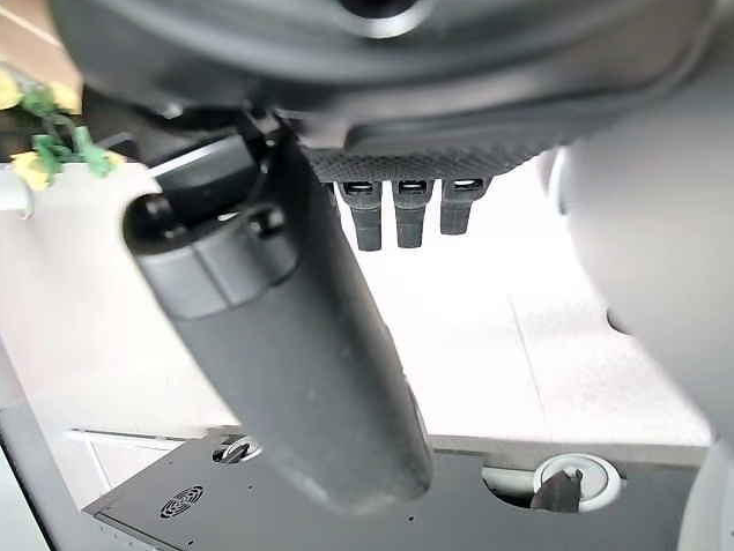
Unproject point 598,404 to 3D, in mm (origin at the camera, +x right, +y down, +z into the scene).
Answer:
(374, 210, 561)

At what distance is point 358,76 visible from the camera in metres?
0.054

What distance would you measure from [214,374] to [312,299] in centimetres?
2.5

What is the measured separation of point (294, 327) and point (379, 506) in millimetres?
60

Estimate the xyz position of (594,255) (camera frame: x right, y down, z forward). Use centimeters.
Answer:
(5.7, -0.5, 8.9)

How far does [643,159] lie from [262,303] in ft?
0.280

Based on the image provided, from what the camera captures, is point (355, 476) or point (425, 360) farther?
point (425, 360)

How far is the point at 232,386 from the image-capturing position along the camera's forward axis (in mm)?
71

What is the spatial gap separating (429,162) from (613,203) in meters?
0.046

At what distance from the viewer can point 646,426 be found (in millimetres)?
532

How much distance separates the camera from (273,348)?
0.068 metres

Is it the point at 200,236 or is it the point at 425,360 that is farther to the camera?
the point at 425,360

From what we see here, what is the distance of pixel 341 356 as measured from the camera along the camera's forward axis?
78 mm

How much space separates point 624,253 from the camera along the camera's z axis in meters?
0.084

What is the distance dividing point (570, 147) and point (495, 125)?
0.028 meters

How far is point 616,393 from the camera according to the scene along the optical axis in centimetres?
54.5

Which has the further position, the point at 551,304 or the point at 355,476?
the point at 551,304

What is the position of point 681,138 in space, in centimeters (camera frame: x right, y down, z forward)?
(6.0, -2.6, 6.8)

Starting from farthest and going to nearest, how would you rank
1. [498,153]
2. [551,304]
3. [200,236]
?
[551,304]
[498,153]
[200,236]

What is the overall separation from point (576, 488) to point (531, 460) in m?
0.091

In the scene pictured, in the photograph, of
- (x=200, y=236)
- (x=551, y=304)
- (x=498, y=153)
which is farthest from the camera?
(x=551, y=304)

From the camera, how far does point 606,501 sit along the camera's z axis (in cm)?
51.3

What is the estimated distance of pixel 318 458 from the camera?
0.267ft
